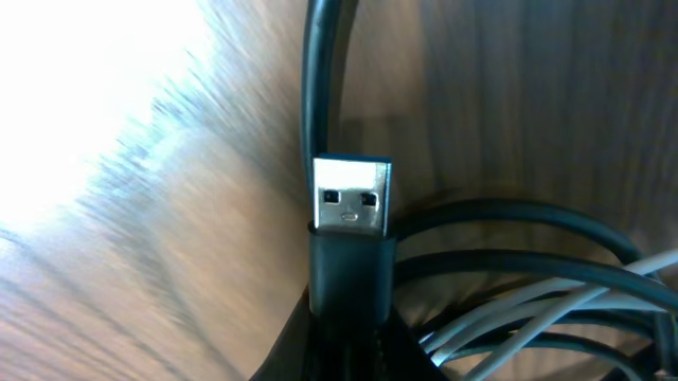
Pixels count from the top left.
In this image, the depth of the spot at pixel (603, 86) is roughly 6.5 centimeters.
A string stretched from the spot at pixel (82, 209) to the spot at pixel (592, 314) would measure 13.8 centimeters.
The spot at pixel (257, 304) is at a depth of 9.2 centimeters.
Seen from the camera, the spot at pixel (113, 142) lies at a depth of 6.1 centimeters.
Depth comparison of the spot at pixel (95, 203) and the spot at pixel (592, 314): the farther is the spot at pixel (592, 314).
